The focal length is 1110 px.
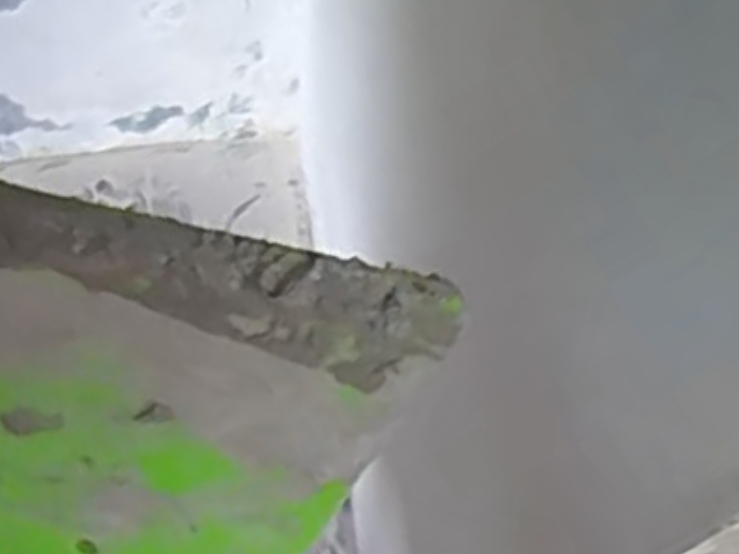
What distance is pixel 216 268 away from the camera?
207mm

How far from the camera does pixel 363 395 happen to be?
225 mm

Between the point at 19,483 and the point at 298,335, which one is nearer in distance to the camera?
the point at 298,335

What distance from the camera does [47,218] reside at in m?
0.202

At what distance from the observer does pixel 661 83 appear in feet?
4.649

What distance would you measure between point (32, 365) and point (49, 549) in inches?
2.20

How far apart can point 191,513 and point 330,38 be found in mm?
1211

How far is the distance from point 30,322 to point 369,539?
121.8 centimetres

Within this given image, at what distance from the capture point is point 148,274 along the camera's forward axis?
210 millimetres

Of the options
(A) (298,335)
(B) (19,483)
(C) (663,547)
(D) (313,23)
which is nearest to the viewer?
(A) (298,335)

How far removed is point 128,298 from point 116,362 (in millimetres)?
17

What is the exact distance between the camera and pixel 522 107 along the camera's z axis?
1479mm

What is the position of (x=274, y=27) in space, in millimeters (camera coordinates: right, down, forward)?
(-120, -314, 1388)

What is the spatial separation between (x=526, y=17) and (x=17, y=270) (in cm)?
126.2

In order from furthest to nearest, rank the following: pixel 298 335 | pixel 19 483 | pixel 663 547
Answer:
pixel 663 547
pixel 19 483
pixel 298 335

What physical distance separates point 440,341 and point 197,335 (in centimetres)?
4.8

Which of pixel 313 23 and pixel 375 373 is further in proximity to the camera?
pixel 313 23

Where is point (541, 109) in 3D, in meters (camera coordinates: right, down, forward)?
(0.221, -0.217, 1.470)

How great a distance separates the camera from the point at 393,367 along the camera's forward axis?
22.1 centimetres

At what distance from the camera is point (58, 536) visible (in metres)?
0.253

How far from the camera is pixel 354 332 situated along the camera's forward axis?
216 mm

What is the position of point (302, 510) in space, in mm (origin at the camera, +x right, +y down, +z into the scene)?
(-15, 51, 244)

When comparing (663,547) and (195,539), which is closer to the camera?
(195,539)
